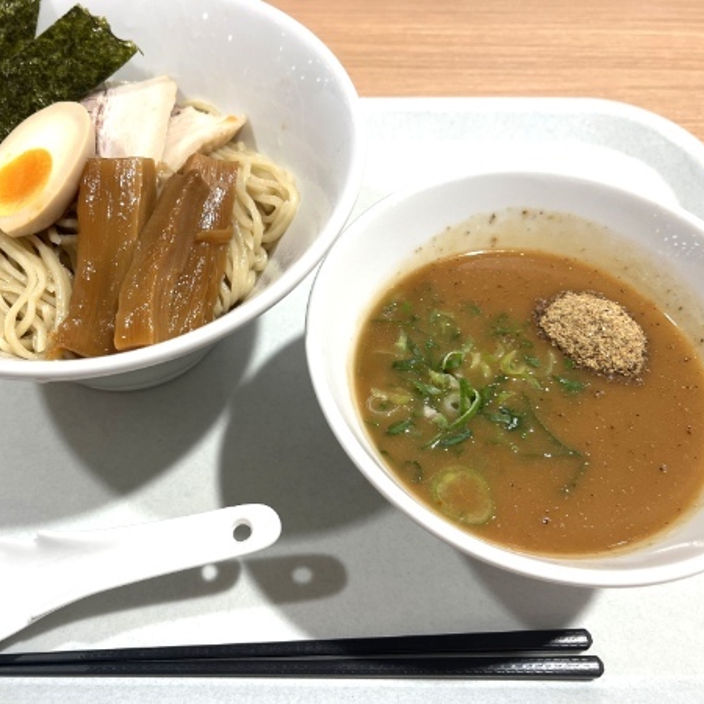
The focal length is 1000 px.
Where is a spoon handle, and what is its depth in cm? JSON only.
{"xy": [143, 551], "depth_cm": 29.2}
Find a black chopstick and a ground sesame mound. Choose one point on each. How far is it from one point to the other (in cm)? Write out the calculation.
Black chopstick: at (321, 657), depth ≈ 28.8 cm
Ground sesame mound: at (595, 332), depth ≈ 30.4 cm
Difference across the image ≈ 12.6 cm
Depth difference = 30.4 − 28.8 = 1.6 cm
Straight-line distance = √(difference across the image² + depth difference²) = √(12.6² + 1.6²) = 12.7 cm
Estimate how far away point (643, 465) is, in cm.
28.1
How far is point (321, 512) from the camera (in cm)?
31.6
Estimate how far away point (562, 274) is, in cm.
32.4
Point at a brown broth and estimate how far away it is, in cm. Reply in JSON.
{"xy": [551, 404], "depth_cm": 29.4}
